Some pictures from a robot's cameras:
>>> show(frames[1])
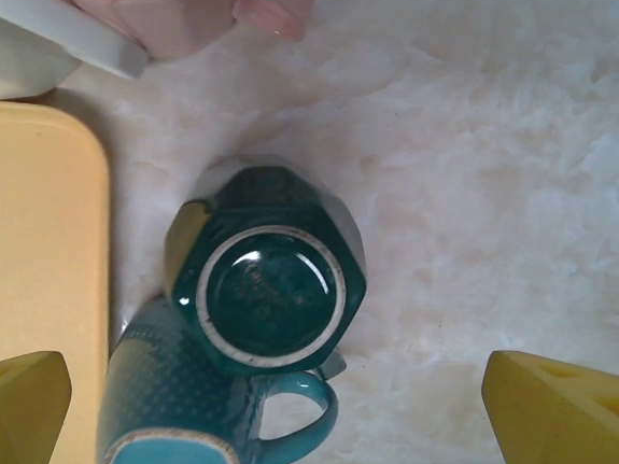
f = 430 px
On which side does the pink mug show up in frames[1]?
Left

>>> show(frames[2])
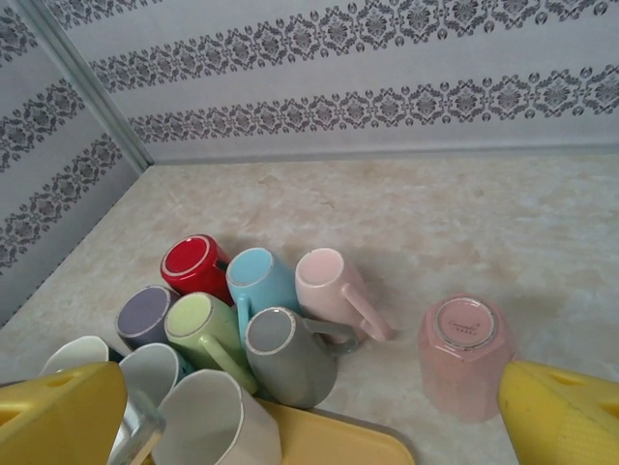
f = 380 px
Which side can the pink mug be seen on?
Right

